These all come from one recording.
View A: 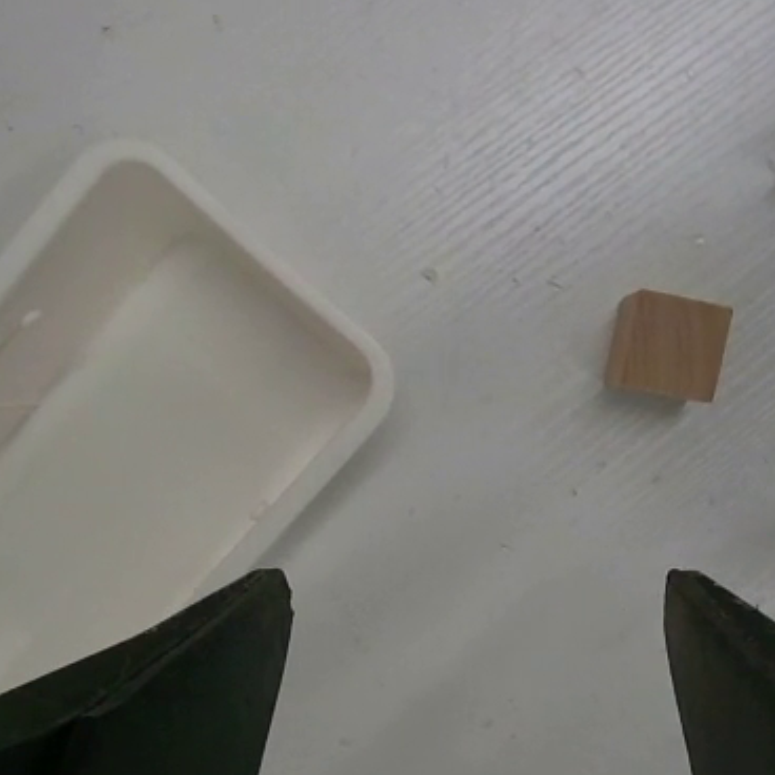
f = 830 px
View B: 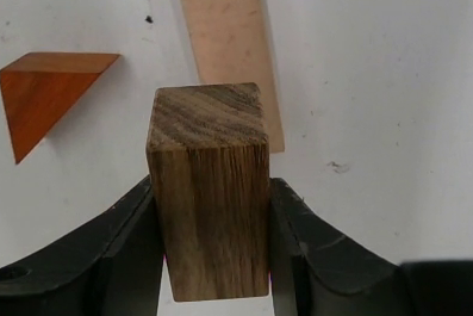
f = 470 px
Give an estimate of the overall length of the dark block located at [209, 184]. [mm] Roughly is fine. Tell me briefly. Probably 63 millimeters.
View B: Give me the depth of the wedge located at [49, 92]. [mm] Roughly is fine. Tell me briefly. Somewhere near 182 millimeters.
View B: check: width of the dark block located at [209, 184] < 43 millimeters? Yes
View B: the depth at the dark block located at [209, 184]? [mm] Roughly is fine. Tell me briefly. Somewhere near 114 millimeters.
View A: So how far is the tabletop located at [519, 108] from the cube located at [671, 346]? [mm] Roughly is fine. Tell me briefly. Looks like 93 millimeters.
